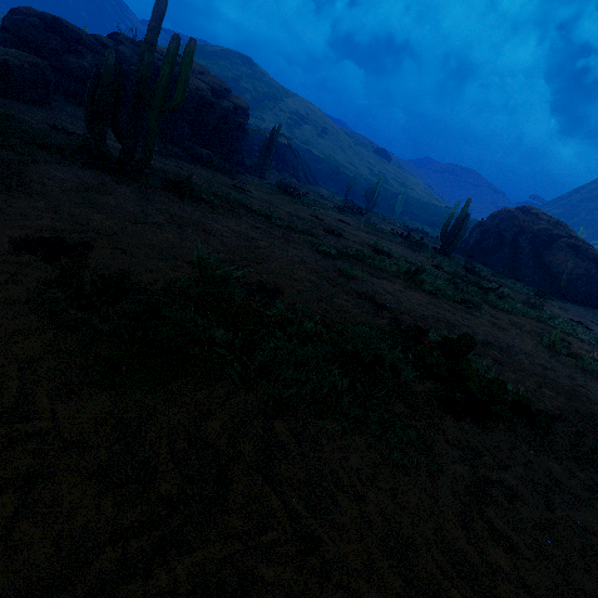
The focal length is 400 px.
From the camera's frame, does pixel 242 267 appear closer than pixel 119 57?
Yes

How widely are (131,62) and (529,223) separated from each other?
2526 cm

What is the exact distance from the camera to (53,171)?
21.5 feet

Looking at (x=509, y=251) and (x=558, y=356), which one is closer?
(x=558, y=356)

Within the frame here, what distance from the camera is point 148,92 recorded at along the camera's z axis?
838 centimetres

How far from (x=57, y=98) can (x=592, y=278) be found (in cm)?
2818

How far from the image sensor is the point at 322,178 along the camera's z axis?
62.8 m

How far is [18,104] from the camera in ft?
41.4

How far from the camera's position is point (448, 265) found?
15630 millimetres

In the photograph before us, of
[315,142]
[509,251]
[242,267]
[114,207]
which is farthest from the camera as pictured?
[315,142]

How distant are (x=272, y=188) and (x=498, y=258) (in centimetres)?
1577

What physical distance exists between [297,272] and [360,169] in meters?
71.9

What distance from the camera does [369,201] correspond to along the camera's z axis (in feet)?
135

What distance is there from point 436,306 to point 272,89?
80253 millimetres

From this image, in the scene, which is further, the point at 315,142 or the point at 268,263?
the point at 315,142

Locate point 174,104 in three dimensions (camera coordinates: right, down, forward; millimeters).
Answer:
(-2638, -4144, 8412)

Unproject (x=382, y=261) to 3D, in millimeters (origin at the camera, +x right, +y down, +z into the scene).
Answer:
(2214, -1006, 10508)

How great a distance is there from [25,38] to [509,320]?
22336mm

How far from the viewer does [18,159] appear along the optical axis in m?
6.43

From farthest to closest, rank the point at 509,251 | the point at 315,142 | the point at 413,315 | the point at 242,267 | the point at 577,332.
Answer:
the point at 315,142 → the point at 509,251 → the point at 577,332 → the point at 413,315 → the point at 242,267

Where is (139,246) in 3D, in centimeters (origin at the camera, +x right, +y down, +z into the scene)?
(-184, -62, 463)

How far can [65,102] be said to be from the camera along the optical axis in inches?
636

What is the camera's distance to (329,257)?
336 inches
